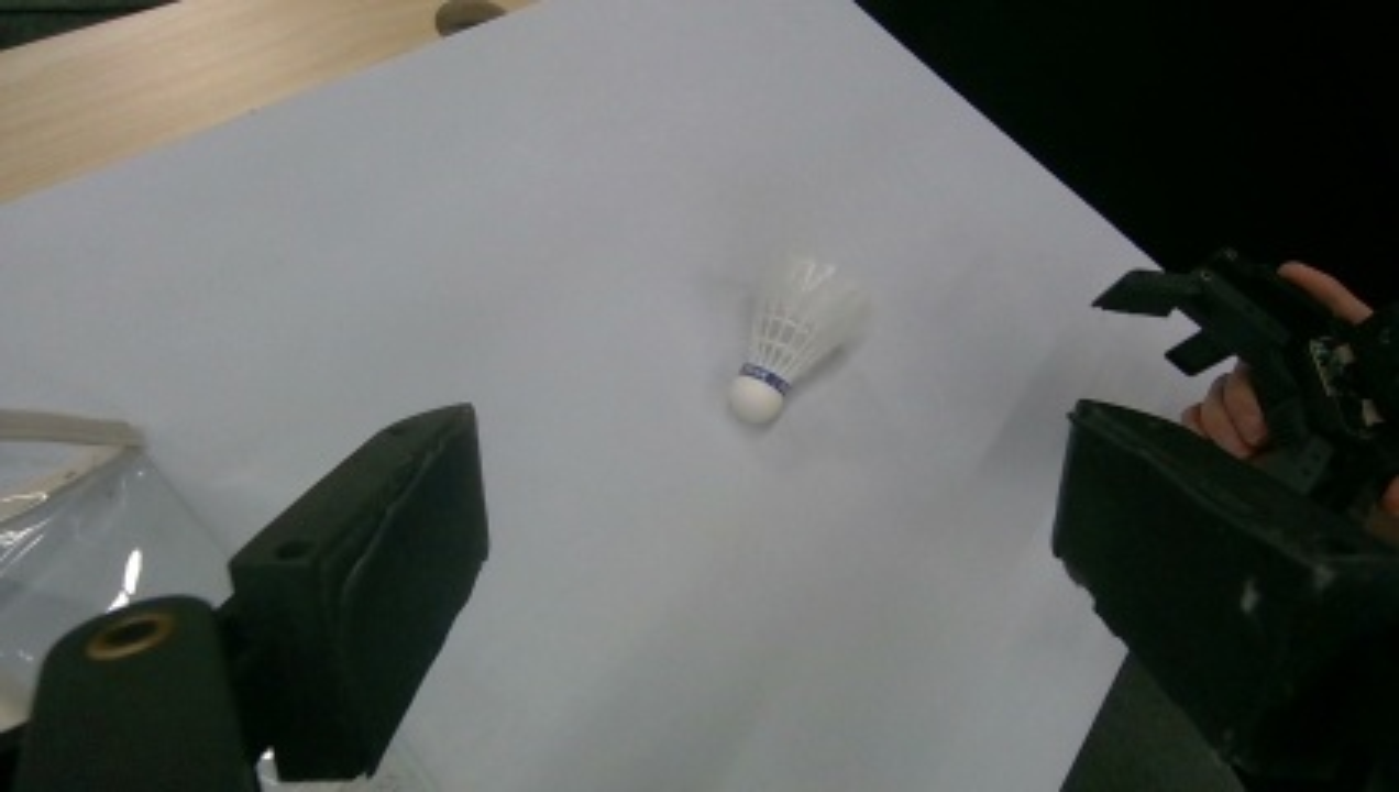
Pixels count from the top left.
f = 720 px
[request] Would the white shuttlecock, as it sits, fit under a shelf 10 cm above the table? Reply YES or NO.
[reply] YES.
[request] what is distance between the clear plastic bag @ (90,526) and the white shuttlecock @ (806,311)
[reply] 29.9 cm.
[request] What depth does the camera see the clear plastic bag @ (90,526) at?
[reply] 26.1 cm.
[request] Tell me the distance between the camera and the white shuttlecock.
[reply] 34.1 cm.
